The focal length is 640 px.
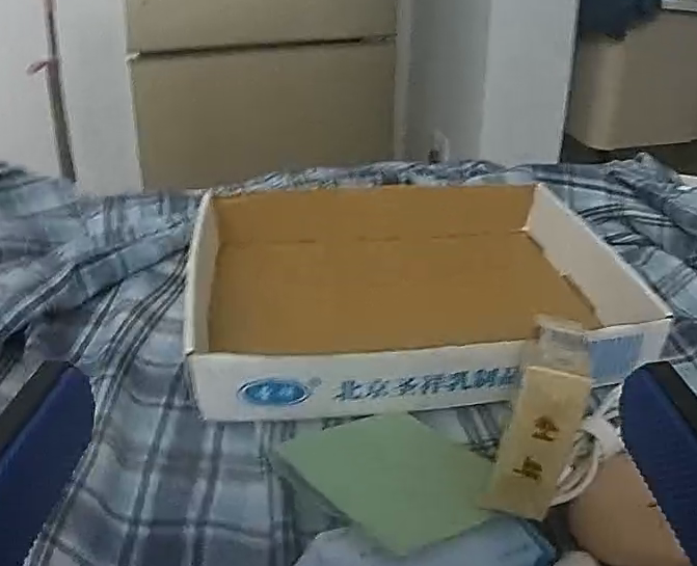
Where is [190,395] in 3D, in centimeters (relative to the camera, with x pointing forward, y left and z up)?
(31.7, 8.0, -5.9)

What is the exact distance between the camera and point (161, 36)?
106.9cm

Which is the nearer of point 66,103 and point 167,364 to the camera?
point 167,364

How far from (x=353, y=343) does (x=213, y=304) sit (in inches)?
3.49

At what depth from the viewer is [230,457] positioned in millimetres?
281

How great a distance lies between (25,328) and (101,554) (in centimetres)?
15.0

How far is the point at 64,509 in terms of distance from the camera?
0.734 feet

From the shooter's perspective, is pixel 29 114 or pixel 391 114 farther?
pixel 29 114

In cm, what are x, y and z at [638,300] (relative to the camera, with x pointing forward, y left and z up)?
(33.0, -16.0, -1.4)

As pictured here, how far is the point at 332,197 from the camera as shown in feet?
1.434

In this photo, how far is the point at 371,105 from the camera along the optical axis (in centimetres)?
125.0

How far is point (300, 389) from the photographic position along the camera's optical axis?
0.933ft

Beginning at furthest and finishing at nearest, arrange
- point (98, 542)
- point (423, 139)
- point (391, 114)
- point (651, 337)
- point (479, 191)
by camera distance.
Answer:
point (423, 139) → point (391, 114) → point (479, 191) → point (651, 337) → point (98, 542)

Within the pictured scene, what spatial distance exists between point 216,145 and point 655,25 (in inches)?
44.10

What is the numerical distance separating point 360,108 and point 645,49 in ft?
2.594

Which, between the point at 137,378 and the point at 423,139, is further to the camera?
the point at 423,139

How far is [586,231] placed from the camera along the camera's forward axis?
1.274 feet

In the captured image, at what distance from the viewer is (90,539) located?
0.741 feet

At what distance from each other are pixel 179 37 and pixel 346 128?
0.382 m

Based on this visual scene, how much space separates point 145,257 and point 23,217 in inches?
4.64

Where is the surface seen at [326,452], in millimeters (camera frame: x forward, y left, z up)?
(266, 9, -73)

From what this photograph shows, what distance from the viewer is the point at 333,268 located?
0.421 m

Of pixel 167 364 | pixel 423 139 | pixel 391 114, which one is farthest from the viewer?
pixel 423 139
